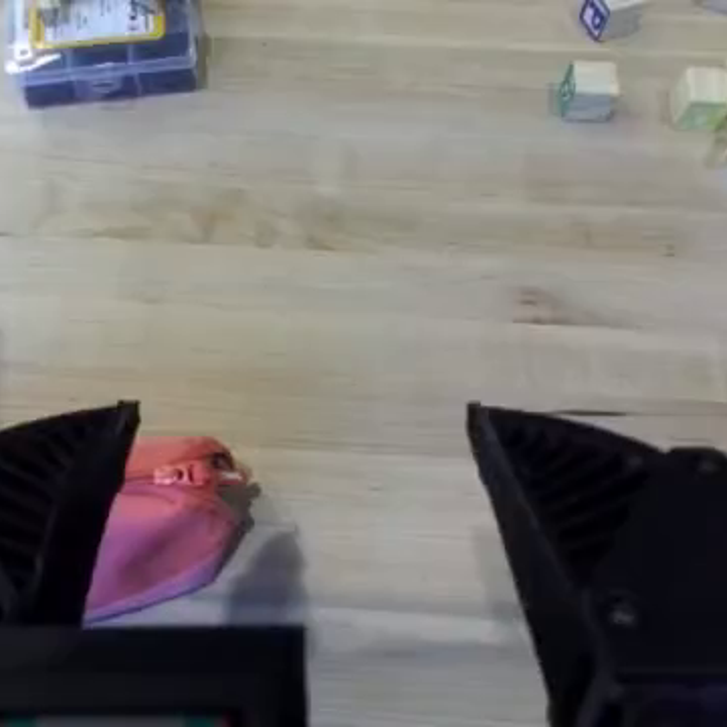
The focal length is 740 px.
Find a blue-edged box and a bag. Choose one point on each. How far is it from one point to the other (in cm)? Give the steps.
Blue-edged box: pixel (95, 49), depth ~ 51.6 cm
Bag: pixel (176, 517), depth ~ 36.7 cm
Gap across the image ~ 30.5 cm
Depth gap = 51.6 - 36.7 = 14.9 cm
Distance = sqrt(gap across the image**2 + depth gap**2) = sqrt(30.5**2 + 14.9**2) = 33.9 cm
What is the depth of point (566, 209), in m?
0.50
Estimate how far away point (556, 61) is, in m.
0.55
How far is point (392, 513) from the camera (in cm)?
42.7
